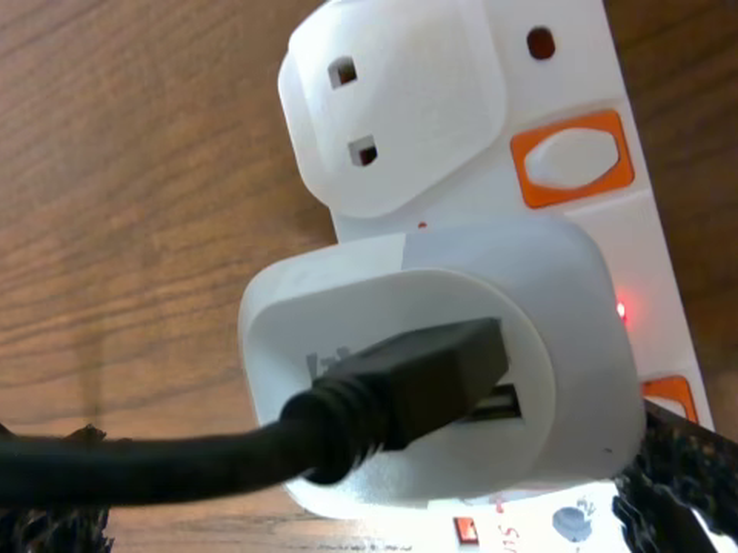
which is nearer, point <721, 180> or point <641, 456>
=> point <641, 456>
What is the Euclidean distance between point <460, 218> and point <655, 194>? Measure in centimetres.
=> ~5 cm
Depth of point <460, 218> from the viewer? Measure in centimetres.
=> ~10 cm
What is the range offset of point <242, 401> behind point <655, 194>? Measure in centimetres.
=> ~5 cm
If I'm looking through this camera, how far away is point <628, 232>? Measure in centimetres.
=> ~10 cm
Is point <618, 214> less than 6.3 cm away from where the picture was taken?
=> no
